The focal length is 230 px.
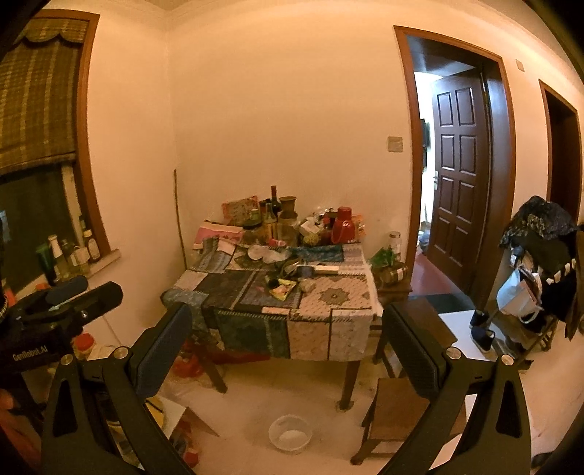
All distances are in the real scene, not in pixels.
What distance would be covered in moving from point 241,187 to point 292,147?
0.375 metres

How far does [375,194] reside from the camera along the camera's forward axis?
1.146 m

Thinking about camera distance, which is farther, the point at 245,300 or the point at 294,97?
the point at 294,97

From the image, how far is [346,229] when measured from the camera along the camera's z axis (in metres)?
0.910

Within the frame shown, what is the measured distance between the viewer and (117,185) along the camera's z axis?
35.45 inches

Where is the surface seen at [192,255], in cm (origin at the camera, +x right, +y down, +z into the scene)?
(-44.7, 6.4, 101.9)

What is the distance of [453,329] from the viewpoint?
114.9 cm

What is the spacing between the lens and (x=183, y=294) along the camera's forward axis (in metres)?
0.750

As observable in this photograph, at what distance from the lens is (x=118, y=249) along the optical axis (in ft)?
2.959

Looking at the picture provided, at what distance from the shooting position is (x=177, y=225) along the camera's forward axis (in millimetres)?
1404

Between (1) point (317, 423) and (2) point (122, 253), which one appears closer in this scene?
(1) point (317, 423)

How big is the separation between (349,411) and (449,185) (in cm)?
194.1

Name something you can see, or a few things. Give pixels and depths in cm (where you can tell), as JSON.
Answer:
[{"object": "table", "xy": [346, 329], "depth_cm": 60.4}, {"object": "loaded clothes rack", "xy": [540, 256]}, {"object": "crumpled yellow-green wrapper", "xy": [281, 288], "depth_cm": 73.0}, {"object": "grey crumpled wad", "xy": [306, 285], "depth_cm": 70.6}, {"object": "clear plastic bowl", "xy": [290, 433]}, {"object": "red thermos", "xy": [342, 228], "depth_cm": 91.0}]

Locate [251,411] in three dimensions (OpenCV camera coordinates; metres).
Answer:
(-0.173, 0.864, 0.898)

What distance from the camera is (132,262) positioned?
3.361 ft

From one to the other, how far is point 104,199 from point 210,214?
2.258 feet

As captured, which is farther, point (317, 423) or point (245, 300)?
point (317, 423)

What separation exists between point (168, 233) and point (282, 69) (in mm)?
1212
